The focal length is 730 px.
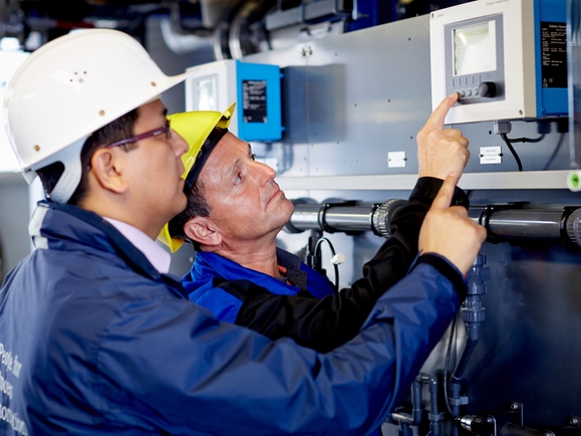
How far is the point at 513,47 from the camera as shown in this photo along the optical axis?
144cm

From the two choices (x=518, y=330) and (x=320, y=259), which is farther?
(x=320, y=259)

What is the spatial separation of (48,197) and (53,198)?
29 millimetres

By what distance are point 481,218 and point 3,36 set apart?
105 inches

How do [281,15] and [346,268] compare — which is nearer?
[346,268]

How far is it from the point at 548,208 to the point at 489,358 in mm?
427

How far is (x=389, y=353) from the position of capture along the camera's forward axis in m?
0.99

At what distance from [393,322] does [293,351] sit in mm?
147

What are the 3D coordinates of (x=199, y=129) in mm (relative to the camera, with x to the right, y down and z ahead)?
(-189, -184, 1513)

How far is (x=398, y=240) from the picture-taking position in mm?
1300

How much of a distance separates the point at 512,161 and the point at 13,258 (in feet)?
17.0

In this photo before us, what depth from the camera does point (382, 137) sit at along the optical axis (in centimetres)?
200

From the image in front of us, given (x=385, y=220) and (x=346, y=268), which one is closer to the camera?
(x=385, y=220)

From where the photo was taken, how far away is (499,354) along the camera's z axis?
171 cm

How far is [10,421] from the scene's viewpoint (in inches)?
43.1

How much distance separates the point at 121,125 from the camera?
1.10 meters

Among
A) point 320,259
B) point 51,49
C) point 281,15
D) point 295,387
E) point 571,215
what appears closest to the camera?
point 295,387

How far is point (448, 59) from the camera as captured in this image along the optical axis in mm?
1574

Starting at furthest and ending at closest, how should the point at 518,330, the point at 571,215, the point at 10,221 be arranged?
the point at 10,221 → the point at 518,330 → the point at 571,215

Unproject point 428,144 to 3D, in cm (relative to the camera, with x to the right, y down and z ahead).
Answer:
(25, -14, 135)

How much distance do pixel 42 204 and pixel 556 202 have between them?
40.3 inches

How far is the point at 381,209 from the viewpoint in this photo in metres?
1.84

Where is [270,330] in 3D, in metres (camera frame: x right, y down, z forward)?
(-0.04, 0.21, 1.34)
